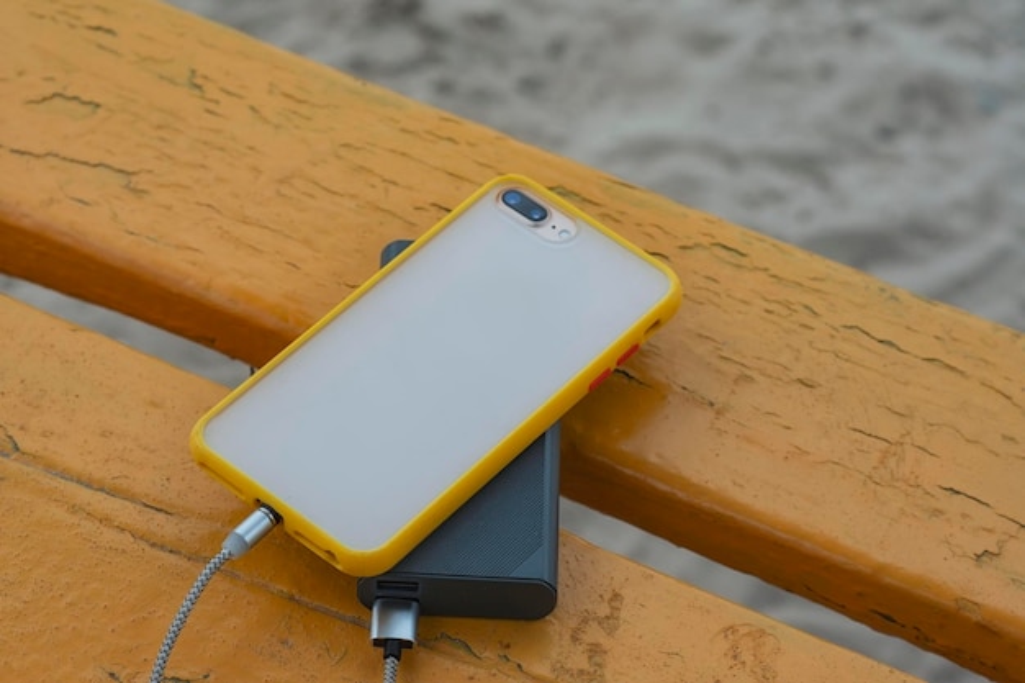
How long is the dual camera module at pixel 539,217 (cm)?

2.9

Let's figure out how wide the cable connector tip at pixel 393,624 is. In cm, please.

1.3

Would you mind estimating how wide the smartphone at pixel 436,372 is (cm)?

7.2

